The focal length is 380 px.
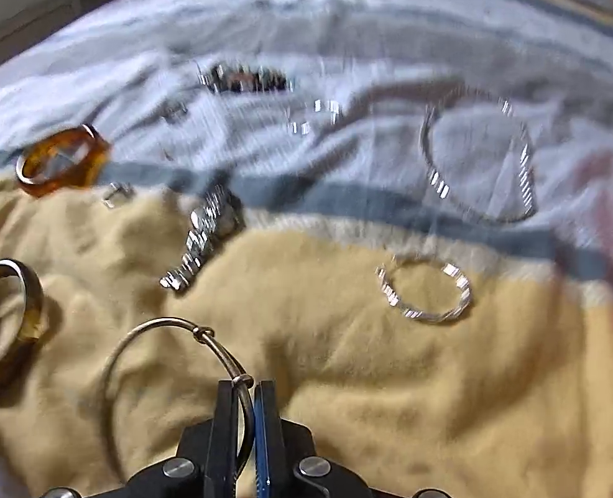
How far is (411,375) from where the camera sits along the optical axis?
131mm

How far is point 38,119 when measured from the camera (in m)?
0.30

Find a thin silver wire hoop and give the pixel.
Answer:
(136,347)

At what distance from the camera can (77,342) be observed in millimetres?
140

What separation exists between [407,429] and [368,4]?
0.58 meters

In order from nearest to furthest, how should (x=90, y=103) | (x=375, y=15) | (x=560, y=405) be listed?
(x=560, y=405)
(x=90, y=103)
(x=375, y=15)

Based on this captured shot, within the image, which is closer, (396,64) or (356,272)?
(356,272)

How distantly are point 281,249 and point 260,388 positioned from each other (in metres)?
0.08

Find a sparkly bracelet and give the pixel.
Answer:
[423, 293]

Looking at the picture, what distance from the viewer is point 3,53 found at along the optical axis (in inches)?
37.93

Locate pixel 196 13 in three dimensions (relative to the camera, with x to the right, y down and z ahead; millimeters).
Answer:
(-159, -389, 520)

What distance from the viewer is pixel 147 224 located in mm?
189

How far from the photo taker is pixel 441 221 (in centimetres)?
18.4

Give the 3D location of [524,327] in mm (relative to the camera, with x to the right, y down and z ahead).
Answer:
(95, 30, 144)

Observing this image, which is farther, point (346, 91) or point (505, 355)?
point (346, 91)

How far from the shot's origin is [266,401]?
0.331 feet

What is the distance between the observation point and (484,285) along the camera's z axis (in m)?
0.16

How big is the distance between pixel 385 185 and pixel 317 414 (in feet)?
0.41

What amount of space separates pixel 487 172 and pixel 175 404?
209 millimetres
